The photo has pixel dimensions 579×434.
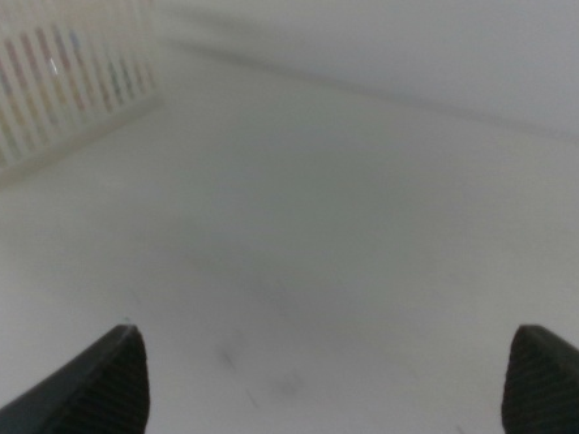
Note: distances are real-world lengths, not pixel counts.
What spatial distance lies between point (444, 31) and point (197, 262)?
1.056 feet

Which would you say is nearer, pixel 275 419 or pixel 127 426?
pixel 127 426

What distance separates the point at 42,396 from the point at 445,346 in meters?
0.33

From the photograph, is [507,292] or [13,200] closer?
[507,292]

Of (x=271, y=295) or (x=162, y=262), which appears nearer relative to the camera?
(x=271, y=295)

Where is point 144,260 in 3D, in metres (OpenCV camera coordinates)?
(-0.114, 0.034, 0.463)

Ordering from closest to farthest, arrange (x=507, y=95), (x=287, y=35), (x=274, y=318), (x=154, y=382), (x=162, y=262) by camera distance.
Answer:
(x=154, y=382) → (x=274, y=318) → (x=162, y=262) → (x=507, y=95) → (x=287, y=35)

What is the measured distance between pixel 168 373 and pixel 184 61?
0.50 meters

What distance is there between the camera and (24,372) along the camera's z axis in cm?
38.0

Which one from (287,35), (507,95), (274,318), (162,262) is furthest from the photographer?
(287,35)

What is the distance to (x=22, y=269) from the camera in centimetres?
46.1

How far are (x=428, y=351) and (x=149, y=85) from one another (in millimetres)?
454

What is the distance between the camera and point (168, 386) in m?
0.37

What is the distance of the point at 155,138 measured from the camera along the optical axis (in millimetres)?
618

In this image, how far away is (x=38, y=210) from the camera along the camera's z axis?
0.53 meters

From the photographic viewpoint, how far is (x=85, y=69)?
23.59 inches

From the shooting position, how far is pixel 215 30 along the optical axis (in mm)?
741

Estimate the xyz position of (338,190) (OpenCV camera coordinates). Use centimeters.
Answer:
(4.4, -2.3, 52.8)

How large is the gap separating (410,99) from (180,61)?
0.32 m

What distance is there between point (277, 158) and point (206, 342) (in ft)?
0.77

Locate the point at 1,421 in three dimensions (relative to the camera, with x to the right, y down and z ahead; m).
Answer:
(-0.039, 0.028, 0.081)

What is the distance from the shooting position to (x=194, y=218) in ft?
1.65

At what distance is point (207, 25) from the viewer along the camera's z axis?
0.74 metres
